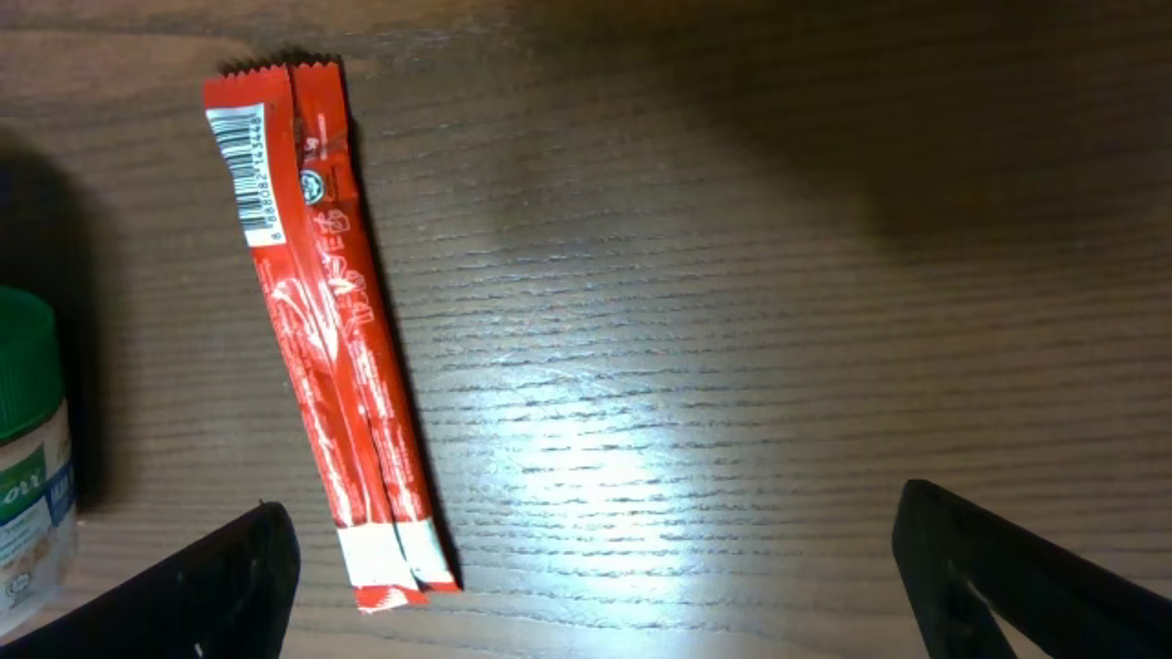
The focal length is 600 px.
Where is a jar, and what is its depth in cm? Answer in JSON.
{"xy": [39, 515], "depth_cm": 15.9}
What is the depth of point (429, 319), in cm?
15.7
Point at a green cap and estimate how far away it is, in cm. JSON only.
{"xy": [30, 359], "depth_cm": 15.1}
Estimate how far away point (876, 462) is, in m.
0.15
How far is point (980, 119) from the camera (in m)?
0.13
